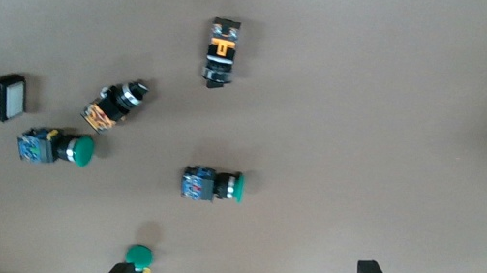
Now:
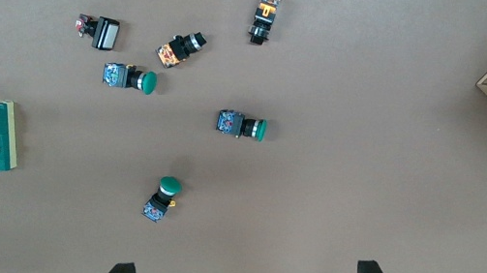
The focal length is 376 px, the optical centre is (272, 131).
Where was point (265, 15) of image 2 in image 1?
[222, 54]
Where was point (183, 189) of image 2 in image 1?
[156, 254]
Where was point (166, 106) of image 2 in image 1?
[113, 171]
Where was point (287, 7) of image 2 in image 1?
[251, 30]
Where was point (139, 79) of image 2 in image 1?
[69, 150]
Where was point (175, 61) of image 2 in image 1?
[111, 123]
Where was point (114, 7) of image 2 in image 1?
[11, 57]
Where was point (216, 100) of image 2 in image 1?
[175, 156]
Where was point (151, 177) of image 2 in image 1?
[115, 247]
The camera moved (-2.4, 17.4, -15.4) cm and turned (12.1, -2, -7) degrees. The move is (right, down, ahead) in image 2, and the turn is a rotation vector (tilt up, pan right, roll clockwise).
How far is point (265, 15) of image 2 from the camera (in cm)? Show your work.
In image 1: (222, 54)
Lens distortion: small
Corrected for the turn = (222, 54) rotated by (-12.1, 2, 7) degrees = (241, 130)
Parallax in y = 130 - 15 = 115 px
Pixels from centre = 130 - 131 = -1 px
Depth = (focal length * move down - pixels from centre * move ahead) / parallax = (376 * 17.4 - (-1) * (-15.4)) / 115 = (6542.4 - 15.4) / 115 = 6527 / 115 = 56.8 cm
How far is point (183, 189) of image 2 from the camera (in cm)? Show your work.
In image 1: (156, 254)
Lens distortion: small
Corrected for the turn = (156, 254) rotated by (-12.1, 2, 7) degrees = (140, 331)
Parallax in y = 331 - 189 = 142 px
Pixels from centre = 331 - 131 = 200 px
Depth = (focal length * move down - pixels from centre * move ahead) / parallax = (376 * 17.4 - 200 * (-15.4)) / 142 = (6542.4 - (-3080)) / 142 = 9622.4 / 142 = 67.8 cm
